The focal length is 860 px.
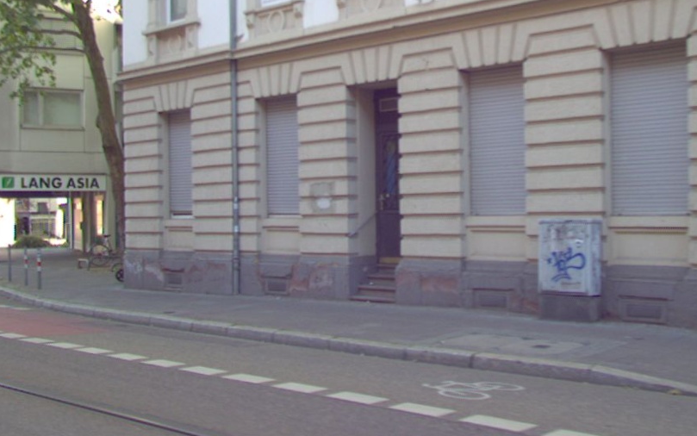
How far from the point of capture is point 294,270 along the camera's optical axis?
48.9 ft

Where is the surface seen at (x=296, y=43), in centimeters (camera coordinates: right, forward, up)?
(-87, 1462, 289)

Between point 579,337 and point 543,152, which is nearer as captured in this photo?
point 579,337

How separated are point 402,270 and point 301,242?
256 centimetres

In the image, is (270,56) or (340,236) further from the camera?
(270,56)

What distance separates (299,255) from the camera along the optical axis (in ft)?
49.6

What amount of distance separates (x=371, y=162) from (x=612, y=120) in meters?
4.52

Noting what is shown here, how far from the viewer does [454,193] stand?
1272 cm

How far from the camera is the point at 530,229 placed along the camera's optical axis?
12.0 m

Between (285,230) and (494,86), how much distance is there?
4785 millimetres

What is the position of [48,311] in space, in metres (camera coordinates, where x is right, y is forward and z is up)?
(-5.52, 16.05, -1.67)

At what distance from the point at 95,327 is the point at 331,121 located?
16.1ft

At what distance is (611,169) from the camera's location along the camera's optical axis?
36.5 ft

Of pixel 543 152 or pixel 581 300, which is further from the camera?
pixel 543 152

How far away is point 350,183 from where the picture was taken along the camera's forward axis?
46.4 ft

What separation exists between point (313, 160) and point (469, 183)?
10.3 ft

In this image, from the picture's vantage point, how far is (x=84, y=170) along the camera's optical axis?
107 ft

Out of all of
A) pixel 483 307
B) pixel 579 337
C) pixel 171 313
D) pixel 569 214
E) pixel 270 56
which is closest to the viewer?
pixel 579 337

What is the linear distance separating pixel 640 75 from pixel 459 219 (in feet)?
10.6

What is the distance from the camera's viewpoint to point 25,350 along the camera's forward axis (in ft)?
33.6

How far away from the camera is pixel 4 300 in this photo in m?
18.9

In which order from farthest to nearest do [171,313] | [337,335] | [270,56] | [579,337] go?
[270,56], [171,313], [337,335], [579,337]

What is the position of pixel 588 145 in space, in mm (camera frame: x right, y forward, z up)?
(3175, 11231, 933)
